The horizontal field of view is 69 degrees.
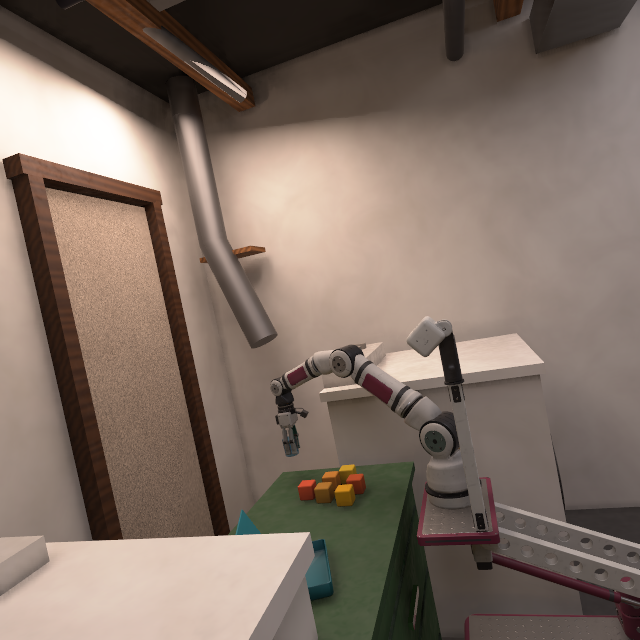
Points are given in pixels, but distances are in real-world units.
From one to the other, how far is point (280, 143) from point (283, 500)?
7.271 feet

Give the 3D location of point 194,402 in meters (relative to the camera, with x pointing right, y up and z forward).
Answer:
(-0.724, -0.476, 2.672)

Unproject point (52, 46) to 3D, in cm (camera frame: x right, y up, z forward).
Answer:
(-128.6, 131.5, 222.6)

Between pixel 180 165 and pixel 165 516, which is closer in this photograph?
pixel 165 516

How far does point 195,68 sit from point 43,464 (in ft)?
6.148

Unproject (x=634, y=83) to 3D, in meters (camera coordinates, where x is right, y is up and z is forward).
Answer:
(1.624, 1.221, 2.391)

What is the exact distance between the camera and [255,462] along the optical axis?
324.2cm

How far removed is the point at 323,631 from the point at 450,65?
2.779m

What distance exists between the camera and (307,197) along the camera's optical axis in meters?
2.947

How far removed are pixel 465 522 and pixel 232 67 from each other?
279.4 cm

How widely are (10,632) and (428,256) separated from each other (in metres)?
2.477

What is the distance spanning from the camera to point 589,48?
95.76 inches

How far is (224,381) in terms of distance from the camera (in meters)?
3.186

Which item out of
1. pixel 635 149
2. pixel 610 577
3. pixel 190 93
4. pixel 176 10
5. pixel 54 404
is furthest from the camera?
pixel 190 93

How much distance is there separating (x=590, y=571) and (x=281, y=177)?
255.3cm

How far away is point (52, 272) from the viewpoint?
1887 millimetres

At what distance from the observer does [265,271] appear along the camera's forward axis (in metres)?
3.079

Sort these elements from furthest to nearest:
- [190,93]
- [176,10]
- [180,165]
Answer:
[180,165], [190,93], [176,10]

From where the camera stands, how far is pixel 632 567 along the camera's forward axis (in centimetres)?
134.9

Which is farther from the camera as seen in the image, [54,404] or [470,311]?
[470,311]

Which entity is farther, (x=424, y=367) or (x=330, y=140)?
(x=330, y=140)

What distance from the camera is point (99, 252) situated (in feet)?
7.301

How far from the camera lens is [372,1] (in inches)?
97.19
